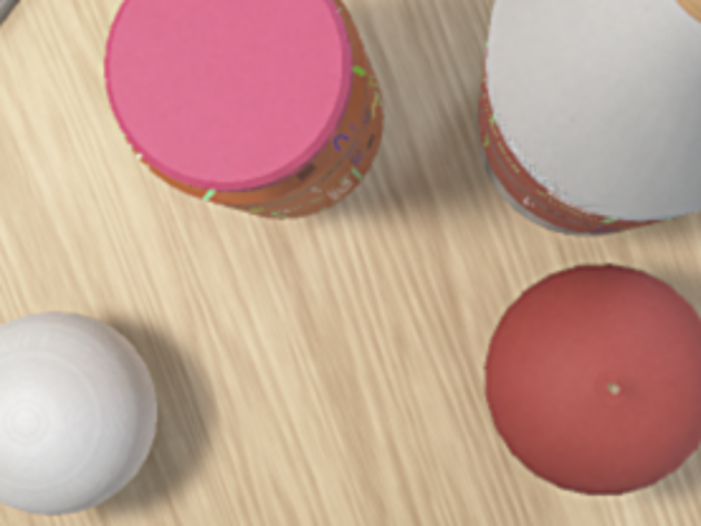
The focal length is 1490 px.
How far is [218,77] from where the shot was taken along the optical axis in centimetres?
38.4

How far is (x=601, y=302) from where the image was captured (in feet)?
1.476

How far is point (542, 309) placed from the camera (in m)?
0.456

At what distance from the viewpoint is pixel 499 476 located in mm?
512

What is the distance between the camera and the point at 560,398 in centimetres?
44.5

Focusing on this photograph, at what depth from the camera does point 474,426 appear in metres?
0.513
